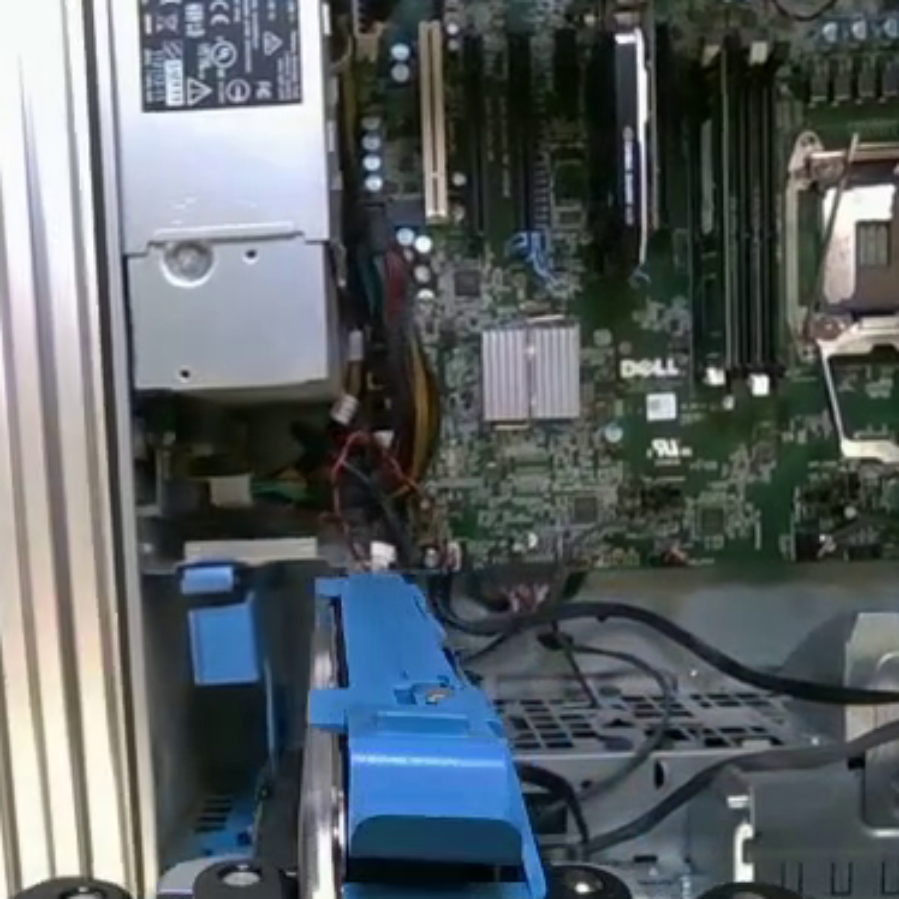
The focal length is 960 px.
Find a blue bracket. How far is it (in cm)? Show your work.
Pixel: (445, 876)
Edges: (347, 829), (524, 810)
Span in pixels = √((524 − 347)² + (829 − 810)²) = 178 px
Real span ≈ 2.0 cm
Depth = focal length × real span ÷ span in pixels = 960 × 2.0 ÷ 178 = 10.8 cm
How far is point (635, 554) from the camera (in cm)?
44.8
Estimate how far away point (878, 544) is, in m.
0.443
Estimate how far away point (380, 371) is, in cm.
40.4
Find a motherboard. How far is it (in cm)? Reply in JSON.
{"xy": [724, 205], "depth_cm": 42.7}
